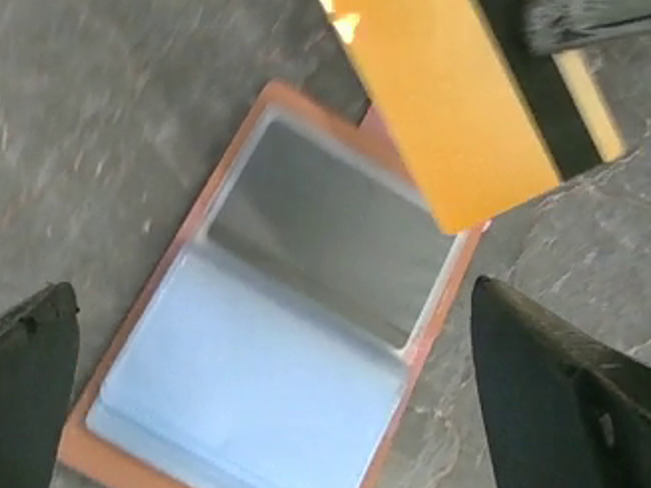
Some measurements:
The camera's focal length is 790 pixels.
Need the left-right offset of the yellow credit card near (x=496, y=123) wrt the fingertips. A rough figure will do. right: 6 centimetres
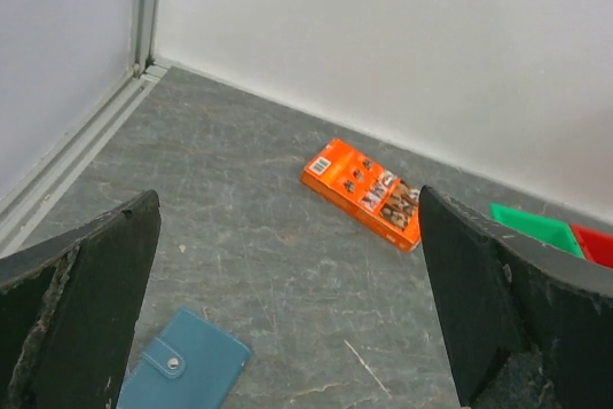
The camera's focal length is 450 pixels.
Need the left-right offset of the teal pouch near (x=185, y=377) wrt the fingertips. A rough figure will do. left: 9 centimetres
